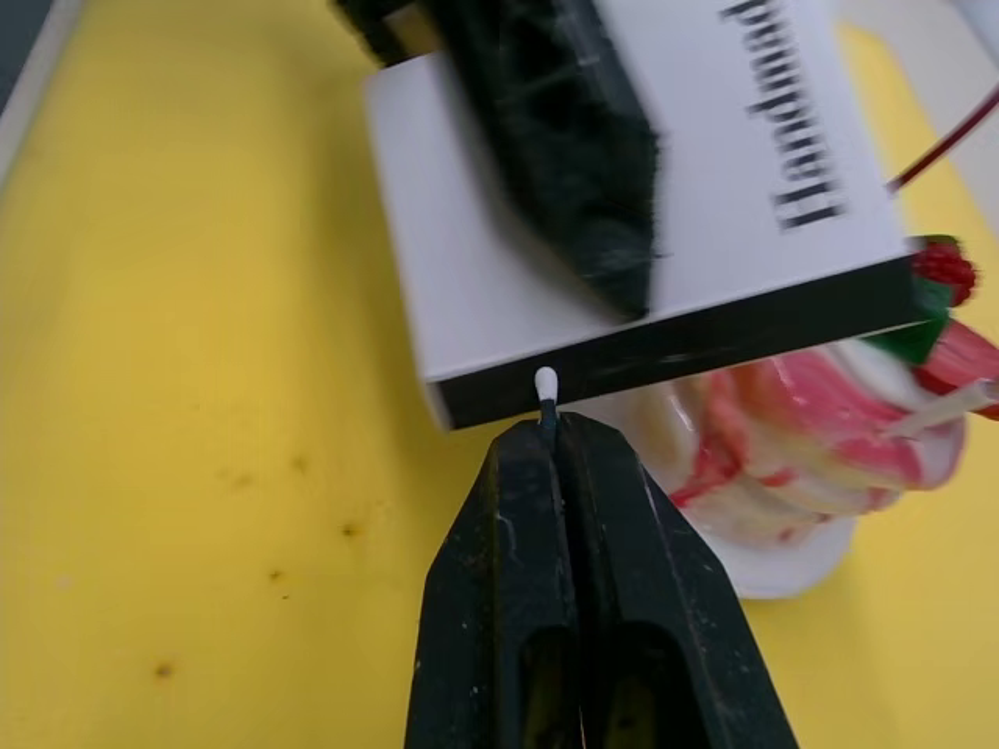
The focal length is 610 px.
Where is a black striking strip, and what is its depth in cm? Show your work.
Pixel: (859, 303)
Opposite edges: (447, 410), (915, 288)
Apparent span = √((915 - 447)² + (410 - 288)²) = 484 px
Physical span ≈ 7.9 cm
Depth = focal length × physical span / apparent span = 610 × 7.9 / 484 = 10.0 cm
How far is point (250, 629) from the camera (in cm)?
13.4
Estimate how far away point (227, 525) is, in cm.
14.1
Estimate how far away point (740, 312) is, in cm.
9.8
